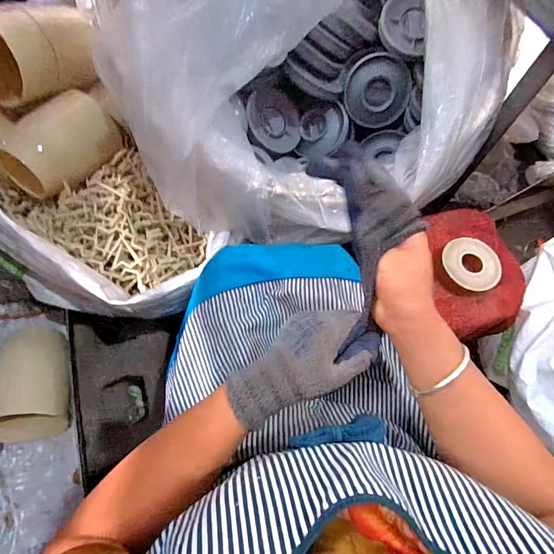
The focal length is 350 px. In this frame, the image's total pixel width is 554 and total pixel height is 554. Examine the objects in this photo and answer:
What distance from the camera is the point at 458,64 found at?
53.0cm

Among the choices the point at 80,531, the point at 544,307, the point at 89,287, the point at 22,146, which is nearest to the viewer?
the point at 80,531

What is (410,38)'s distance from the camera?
69.6cm

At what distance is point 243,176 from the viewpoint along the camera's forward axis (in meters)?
0.537

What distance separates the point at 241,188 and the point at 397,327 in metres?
0.333

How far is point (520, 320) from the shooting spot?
2.032 ft

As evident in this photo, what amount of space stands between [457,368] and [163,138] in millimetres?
480

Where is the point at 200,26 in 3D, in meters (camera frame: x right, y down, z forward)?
(-0.104, -0.341, 0.476)

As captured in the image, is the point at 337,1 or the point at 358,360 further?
the point at 337,1

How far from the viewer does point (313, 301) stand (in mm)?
482

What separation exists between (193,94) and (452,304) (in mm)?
523

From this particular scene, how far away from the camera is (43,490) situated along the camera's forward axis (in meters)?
0.660

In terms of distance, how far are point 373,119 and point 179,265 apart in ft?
1.709

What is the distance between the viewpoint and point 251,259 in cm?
52.6

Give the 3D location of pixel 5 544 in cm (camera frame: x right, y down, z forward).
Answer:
(-47.4, 46.7, 61.1)

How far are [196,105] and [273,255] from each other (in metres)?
0.240

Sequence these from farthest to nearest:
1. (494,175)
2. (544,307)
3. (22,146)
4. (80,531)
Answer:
1. (494,175)
2. (22,146)
3. (544,307)
4. (80,531)

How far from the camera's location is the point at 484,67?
0.551 meters

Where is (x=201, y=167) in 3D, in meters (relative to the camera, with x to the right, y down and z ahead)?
(-0.114, -0.167, 0.533)

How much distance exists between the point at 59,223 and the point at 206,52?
0.405 m

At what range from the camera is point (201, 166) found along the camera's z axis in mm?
530

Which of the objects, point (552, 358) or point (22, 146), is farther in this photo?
point (22, 146)

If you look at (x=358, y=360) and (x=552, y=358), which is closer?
(x=358, y=360)
